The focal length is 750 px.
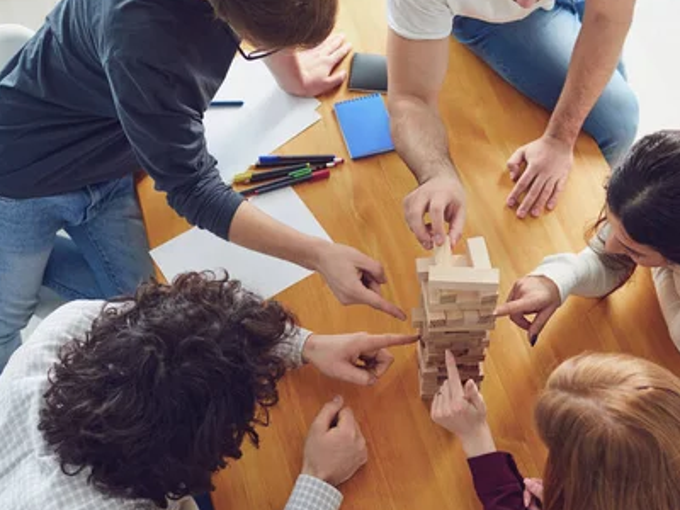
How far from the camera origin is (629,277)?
1.45m

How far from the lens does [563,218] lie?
156cm

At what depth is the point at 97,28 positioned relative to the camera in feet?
4.83

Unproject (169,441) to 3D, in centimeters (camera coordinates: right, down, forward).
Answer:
(-26, 28, 115)

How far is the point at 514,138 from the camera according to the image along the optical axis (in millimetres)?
1679

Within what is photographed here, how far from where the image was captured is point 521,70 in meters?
1.74

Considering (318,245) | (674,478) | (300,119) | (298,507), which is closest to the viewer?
(674,478)

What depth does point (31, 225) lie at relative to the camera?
1829 mm

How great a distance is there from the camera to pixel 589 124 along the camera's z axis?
1768 millimetres

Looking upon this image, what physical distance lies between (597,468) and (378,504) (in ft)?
1.35

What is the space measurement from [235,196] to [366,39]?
58 cm

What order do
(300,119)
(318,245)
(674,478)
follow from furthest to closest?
(300,119) → (318,245) → (674,478)

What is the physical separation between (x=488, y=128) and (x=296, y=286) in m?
0.58

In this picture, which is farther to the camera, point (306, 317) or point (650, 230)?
point (306, 317)

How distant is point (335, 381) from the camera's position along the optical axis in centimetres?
143

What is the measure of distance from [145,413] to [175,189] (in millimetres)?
534

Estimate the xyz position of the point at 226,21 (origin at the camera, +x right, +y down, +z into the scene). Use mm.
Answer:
(-193, -402, 1316)

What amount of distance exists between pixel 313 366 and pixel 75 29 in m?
0.83

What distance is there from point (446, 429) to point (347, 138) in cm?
69

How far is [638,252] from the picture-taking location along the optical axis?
52.4 inches

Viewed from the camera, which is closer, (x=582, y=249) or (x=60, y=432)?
(x=60, y=432)

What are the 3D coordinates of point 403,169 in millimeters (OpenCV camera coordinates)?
(142, -189, 1645)

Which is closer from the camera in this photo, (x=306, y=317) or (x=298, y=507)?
(x=298, y=507)
